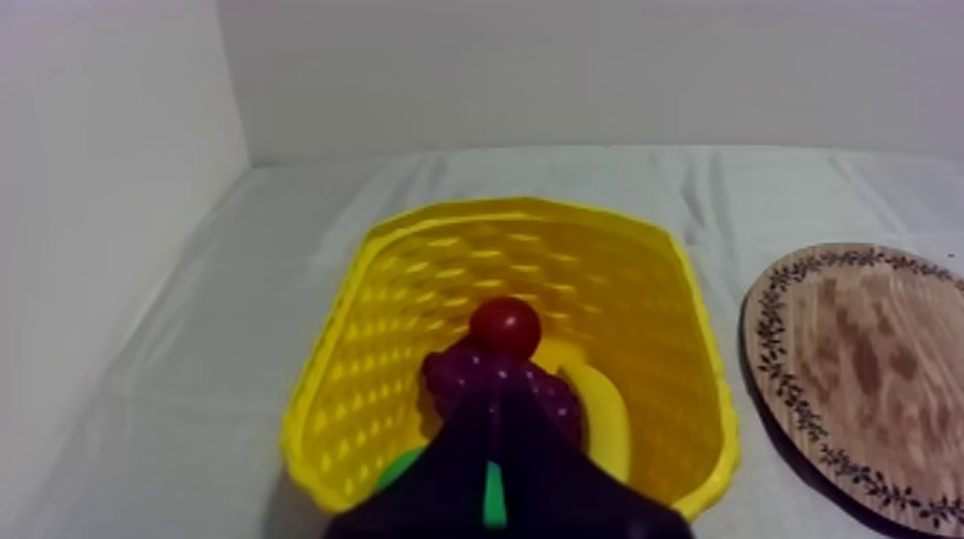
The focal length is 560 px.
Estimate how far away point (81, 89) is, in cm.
37.3
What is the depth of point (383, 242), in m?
0.34
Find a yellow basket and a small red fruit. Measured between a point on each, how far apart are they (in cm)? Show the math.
Yellow basket: at (577, 258), depth ≈ 36.9 cm
Small red fruit: at (504, 324), depth ≈ 35.6 cm
Gap across the image ≈ 6.5 cm
Depth gap = 36.9 - 35.6 = 1.3 cm
Straight-line distance = √(gap across the image² + depth gap²) = √(6.5² + 1.3²) = 6.6 cm
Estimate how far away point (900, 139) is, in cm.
62.6
